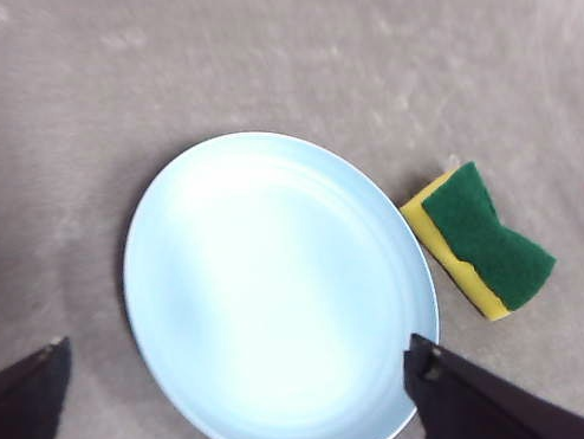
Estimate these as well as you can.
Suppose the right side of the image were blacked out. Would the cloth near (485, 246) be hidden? yes
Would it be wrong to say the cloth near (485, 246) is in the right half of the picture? no
